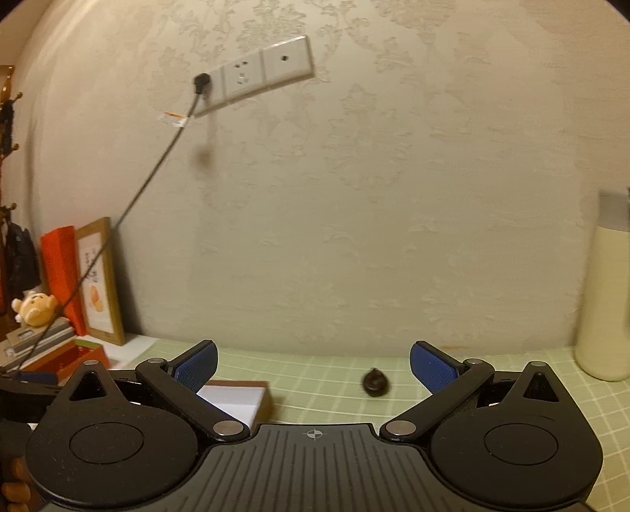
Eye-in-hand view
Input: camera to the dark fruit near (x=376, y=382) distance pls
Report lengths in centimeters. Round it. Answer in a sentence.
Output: From where the picture was taken, the dark fruit near (x=376, y=382) is about 38 cm away.
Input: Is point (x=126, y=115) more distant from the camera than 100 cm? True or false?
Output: False
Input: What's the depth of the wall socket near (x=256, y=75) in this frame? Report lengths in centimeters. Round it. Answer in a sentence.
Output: The distance from the camera to the wall socket near (x=256, y=75) comes out to 44 cm.
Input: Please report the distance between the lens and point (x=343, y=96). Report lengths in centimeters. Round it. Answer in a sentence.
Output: Point (x=343, y=96) has a depth from the camera of 41 cm.
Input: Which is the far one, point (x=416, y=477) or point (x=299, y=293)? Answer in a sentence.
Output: In this photo, of point (x=416, y=477) and point (x=299, y=293), the more distant one is point (x=299, y=293).
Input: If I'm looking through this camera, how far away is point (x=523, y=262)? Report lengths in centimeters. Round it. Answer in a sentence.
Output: Point (x=523, y=262) sits 38 cm from the camera.
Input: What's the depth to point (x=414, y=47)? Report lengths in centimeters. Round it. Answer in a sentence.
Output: By my estimate, point (x=414, y=47) is 35 cm from the camera.
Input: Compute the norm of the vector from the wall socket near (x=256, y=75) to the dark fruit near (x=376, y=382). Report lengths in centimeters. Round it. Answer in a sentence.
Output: The straight-line distance between the wall socket near (x=256, y=75) and the dark fruit near (x=376, y=382) is 54 cm.
